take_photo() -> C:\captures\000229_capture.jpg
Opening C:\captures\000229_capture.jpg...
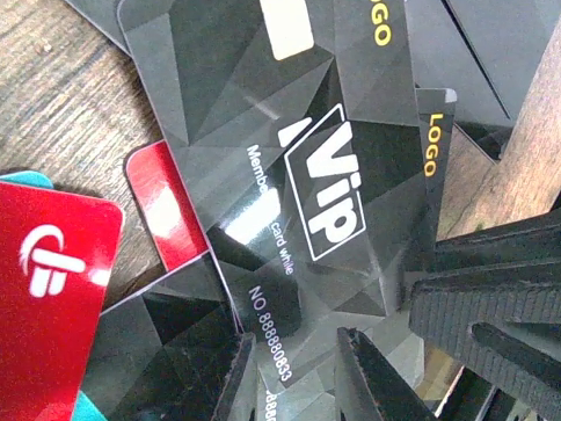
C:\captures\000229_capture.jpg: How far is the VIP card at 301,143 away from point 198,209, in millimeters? 23 millimeters.
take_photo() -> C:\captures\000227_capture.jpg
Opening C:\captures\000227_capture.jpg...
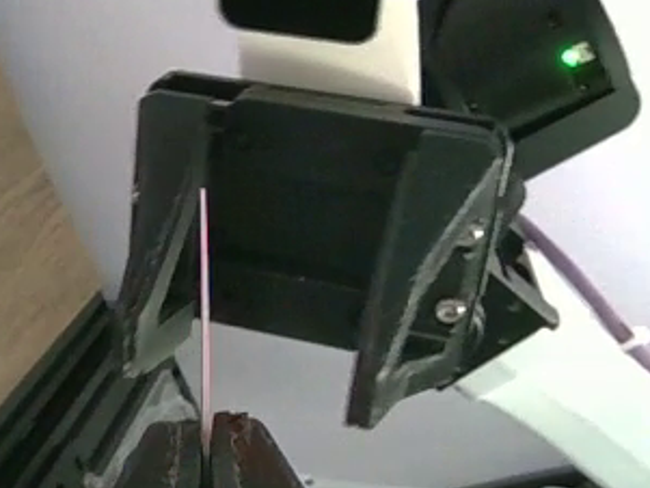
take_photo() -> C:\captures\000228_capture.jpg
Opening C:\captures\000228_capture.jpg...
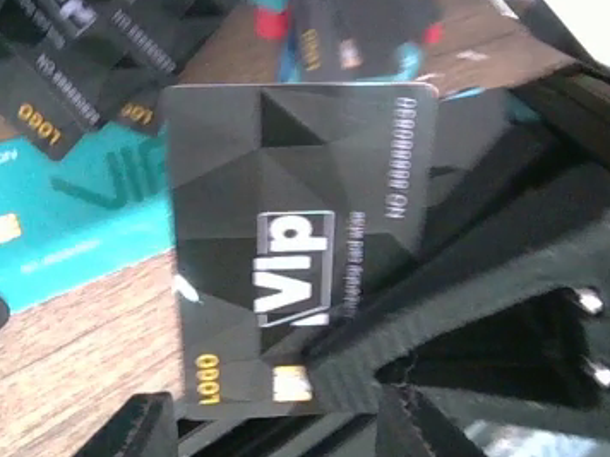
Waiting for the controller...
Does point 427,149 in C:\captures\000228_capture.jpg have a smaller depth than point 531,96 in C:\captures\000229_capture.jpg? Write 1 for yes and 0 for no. 1
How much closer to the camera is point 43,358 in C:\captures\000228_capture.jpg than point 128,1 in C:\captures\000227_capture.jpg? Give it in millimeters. 470 millimeters.
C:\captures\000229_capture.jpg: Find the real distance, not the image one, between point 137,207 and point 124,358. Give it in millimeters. 26 millimeters.
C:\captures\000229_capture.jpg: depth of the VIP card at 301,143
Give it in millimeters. 86 millimeters.
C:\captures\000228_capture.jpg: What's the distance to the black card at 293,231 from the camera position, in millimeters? 150 millimeters.
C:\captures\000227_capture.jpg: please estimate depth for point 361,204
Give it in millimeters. 227 millimeters.
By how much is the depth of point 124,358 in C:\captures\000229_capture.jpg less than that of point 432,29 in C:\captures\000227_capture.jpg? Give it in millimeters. 216 millimeters.
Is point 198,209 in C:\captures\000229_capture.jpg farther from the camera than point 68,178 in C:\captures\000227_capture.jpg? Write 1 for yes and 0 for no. 0
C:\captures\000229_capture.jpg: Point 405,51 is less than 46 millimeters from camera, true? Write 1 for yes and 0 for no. 0
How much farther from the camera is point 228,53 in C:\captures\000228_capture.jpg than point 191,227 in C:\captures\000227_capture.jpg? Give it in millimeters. 48 millimeters.
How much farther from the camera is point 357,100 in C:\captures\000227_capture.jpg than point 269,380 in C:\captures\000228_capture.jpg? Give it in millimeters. 64 millimeters.
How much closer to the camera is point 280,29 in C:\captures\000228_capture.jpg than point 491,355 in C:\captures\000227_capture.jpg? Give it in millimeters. 100 millimeters.
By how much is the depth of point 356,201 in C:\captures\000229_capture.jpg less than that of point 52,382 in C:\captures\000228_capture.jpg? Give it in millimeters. 129 millimeters.
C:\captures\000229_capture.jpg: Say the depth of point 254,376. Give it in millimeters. 95 millimeters.
